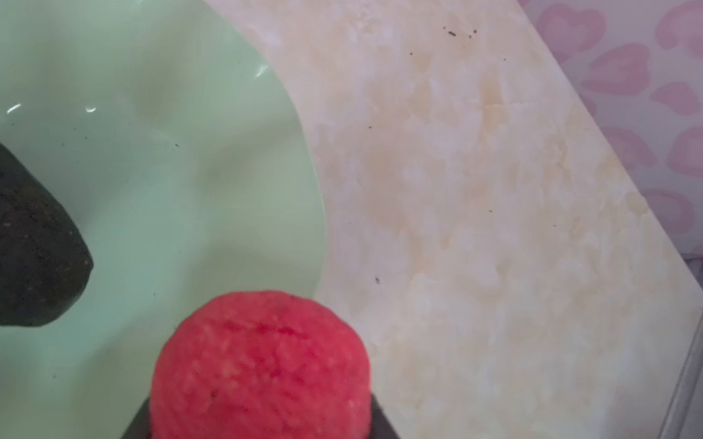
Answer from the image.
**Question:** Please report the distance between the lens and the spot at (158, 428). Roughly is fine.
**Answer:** 7 centimeters

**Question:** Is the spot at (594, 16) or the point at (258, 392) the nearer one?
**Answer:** the point at (258, 392)

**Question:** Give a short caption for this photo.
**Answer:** Red object by a pale green dish

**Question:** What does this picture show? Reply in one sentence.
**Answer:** A rounded red object is at the bottom of the view, beside a pale green dish holding a dark lump, on a mottled beige surface with a pink-patterned area in the corner.

